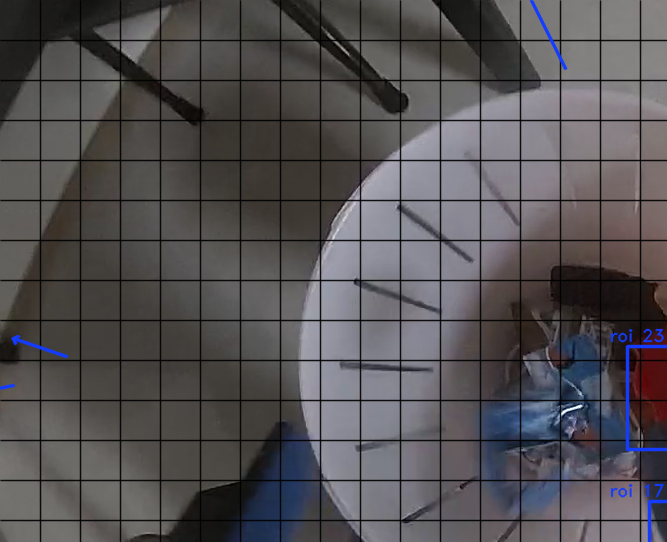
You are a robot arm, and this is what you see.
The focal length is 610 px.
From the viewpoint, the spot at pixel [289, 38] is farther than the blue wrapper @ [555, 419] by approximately 67.9 centimetres.
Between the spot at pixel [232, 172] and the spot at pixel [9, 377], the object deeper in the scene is the spot at pixel [9, 377].
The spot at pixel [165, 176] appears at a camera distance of 114.4 centimetres.
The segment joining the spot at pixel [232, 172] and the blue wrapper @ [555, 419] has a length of 80.4 centimetres.
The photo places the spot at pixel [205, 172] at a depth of 109.2 centimetres.
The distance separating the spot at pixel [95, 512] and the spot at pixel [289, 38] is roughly 100.1 centimetres.
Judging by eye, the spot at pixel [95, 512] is 112.9 centimetres from the camera.
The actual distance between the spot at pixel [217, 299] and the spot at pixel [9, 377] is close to 71.6 centimetres.
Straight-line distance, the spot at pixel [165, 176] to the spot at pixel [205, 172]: 10.7 centimetres.
